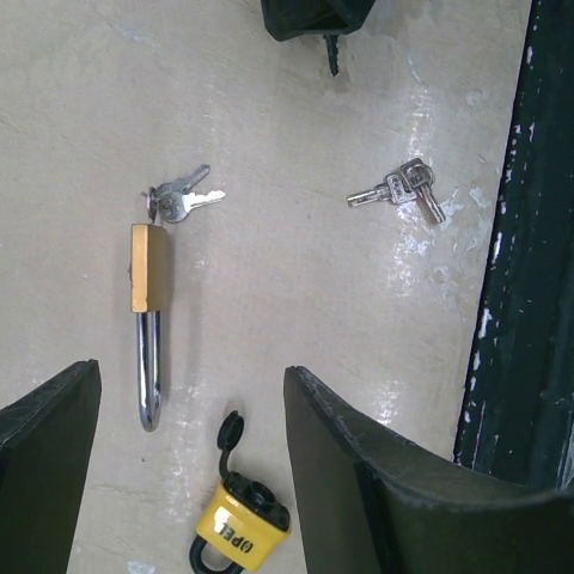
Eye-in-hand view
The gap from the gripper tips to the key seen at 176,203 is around eighteen centimetres.
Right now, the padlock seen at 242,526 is eighteen centimetres from the gripper tips.
